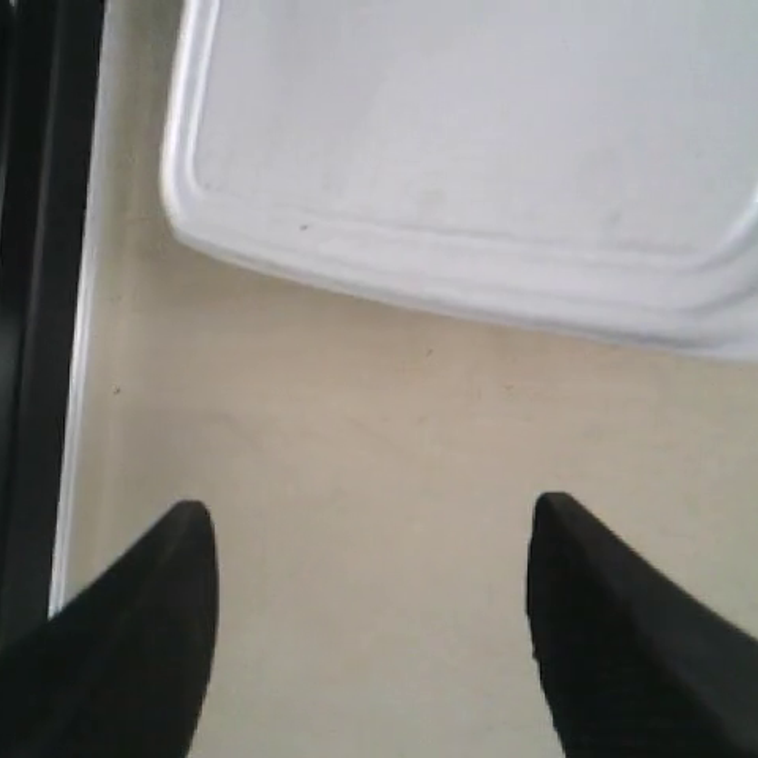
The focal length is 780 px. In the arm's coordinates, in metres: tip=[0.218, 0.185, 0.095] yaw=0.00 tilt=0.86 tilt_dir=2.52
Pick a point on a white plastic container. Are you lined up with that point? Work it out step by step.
White plastic container: at (645, 172)
Spot straight below the gripper: (640, 510)
Offset right in the picture ≈ 0.027 m
Offset up in the picture ≈ 0.066 m
Picture right, in the arm's axes = (cos(yaw), sin(yaw)) = (cos(0.00), sin(0.00)) = (1.000, 0.000)
Picture up, in the arm's axes = (-sin(yaw), cos(yaw)) = (0.000, 1.000)
Move = offset right * picture right + offset up * picture up = 0.027 * (1.000, 0.000) + 0.066 * (0.000, 1.000) = (0.027, 0.066) m
Target = tip + move = (0.218, 0.185) + (0.027, 0.066) = (0.245, 0.251) m
Distance to move = sqrt(0.027^2 + 0.066^2) = 0.071 m
Lined up (within 0.02 m)? 0.071 >= 0.02, so no
